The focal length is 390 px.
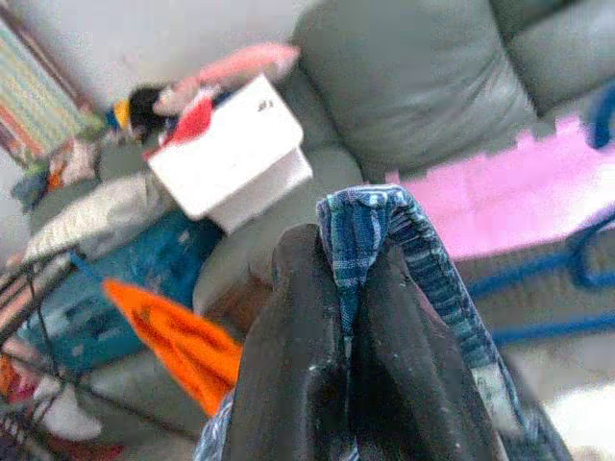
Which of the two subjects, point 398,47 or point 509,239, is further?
point 398,47

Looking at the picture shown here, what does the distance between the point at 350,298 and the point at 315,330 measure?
13 mm

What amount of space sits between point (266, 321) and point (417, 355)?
25 mm

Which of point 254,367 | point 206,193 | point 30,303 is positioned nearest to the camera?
point 254,367

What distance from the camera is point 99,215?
0.989 meters

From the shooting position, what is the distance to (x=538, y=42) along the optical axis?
94.2cm

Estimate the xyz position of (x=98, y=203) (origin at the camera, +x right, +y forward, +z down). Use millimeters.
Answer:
(-553, 1015, -67)

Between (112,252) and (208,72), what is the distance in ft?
1.827

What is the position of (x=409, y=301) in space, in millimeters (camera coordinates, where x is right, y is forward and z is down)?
(17, 66, 12)

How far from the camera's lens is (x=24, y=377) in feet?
3.639

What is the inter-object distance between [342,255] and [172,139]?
969 millimetres

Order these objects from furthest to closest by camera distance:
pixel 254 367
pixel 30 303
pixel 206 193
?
pixel 206 193, pixel 30 303, pixel 254 367

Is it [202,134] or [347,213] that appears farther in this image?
[202,134]

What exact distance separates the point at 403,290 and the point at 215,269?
911 millimetres

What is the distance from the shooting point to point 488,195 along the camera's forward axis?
827 millimetres

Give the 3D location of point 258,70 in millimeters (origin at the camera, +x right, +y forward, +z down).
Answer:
(-140, 1045, -425)

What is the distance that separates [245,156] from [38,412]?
0.886 metres

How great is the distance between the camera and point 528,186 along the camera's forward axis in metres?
0.783

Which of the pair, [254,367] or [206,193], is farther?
[206,193]

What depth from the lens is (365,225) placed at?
0.071 m

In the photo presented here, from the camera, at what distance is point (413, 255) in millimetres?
97

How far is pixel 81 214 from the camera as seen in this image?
1.050m

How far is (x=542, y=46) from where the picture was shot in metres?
0.940
